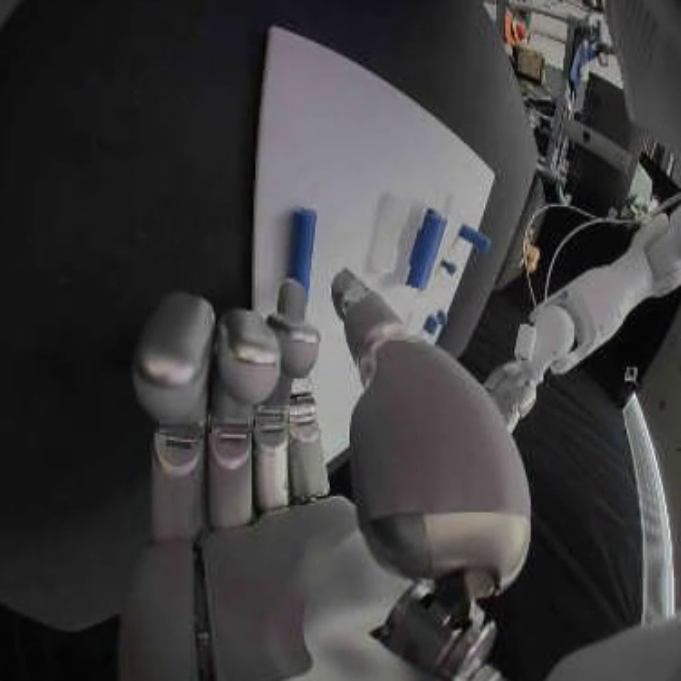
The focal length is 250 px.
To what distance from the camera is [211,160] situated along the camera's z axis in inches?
3.96

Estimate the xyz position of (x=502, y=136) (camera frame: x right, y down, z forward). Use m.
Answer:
(0.250, -0.252, 0.284)

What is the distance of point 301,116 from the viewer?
11.4 cm

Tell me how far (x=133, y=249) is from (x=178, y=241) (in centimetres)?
2.4

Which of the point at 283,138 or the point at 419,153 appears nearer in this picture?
the point at 283,138

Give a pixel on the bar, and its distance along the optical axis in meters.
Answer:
(303, 249), 0.141 meters

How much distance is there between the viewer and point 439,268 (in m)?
0.31

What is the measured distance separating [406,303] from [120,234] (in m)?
0.28

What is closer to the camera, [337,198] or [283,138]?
[283,138]

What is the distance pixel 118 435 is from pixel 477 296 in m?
0.71

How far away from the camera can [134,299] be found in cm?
10.3

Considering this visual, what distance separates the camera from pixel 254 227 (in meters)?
0.13

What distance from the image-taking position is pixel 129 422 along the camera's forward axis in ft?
0.41

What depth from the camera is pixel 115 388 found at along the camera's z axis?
109 millimetres

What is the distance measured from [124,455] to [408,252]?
290mm

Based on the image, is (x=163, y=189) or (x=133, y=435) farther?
(x=133, y=435)

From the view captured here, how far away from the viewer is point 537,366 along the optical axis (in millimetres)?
378

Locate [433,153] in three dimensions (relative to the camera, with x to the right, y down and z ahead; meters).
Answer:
(0.088, -0.140, 0.196)
